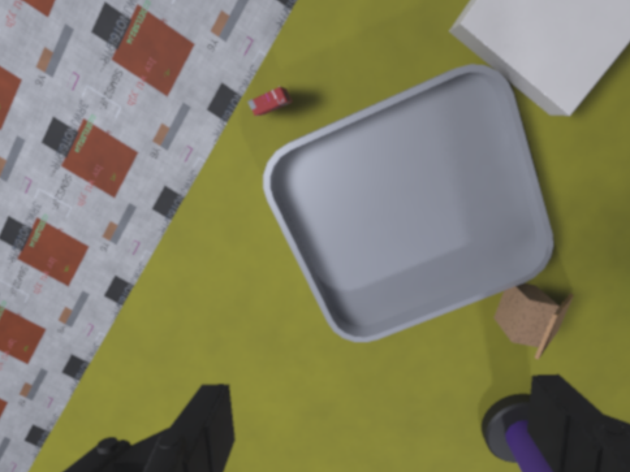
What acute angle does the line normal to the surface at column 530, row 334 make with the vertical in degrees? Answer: 0
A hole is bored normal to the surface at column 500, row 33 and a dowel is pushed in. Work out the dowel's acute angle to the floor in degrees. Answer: 90
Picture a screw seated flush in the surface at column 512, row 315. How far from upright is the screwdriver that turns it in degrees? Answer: 90
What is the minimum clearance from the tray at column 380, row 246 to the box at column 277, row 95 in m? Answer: 0.032
